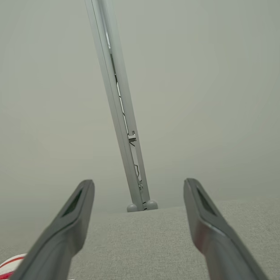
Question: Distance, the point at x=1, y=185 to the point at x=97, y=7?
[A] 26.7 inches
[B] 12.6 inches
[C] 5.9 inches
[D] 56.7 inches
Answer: A

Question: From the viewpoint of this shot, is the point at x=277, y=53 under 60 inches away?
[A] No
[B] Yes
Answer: B

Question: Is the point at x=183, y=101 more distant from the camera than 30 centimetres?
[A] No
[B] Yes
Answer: B

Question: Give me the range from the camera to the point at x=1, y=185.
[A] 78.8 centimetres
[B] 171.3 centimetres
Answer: A

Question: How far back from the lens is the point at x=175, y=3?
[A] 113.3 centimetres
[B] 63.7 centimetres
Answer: B

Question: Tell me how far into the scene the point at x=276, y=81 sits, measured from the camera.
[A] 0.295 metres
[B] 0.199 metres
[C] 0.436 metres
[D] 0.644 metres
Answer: D

